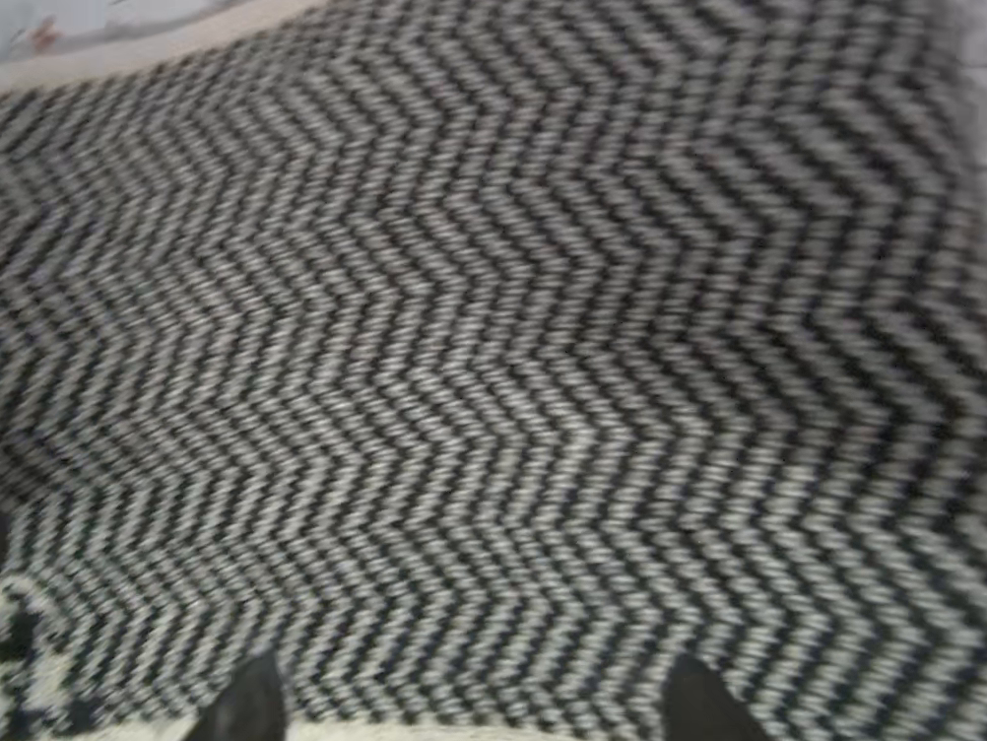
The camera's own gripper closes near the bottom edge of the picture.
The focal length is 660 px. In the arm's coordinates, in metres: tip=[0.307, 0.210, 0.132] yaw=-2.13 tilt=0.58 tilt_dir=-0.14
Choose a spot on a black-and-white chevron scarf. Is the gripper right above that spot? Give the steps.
Black-and-white chevron scarf: pixel (466, 349)
Where the gripper would land: (564, 537)
Offset right in the image ≈ -0.028 m
Offset up in the image ≈ 0.050 m
Image right, in the arm's axes = (cos(yaw), sin(yaw)) = (cos(-2.13), sin(-2.13)) = (-0.531, -0.848)
Image up, in the arm's axes = (-sin(yaw), cos(yaw)) = (0.848, -0.531)
Move = offset right · image right + offset up · image up = -0.028 · (-0.531, -0.848) + 0.050 · (0.848, -0.531) = (0.057, -0.003) m
Goal = tip + move = (0.307, 0.210) + (0.057, -0.003) = (0.364, 0.207) m
Length of the move = √(0.057² + (-0.003)²) = 0.057 m
Lined up (within 0.02 m)? 0.057 ≥ 0.02, so no
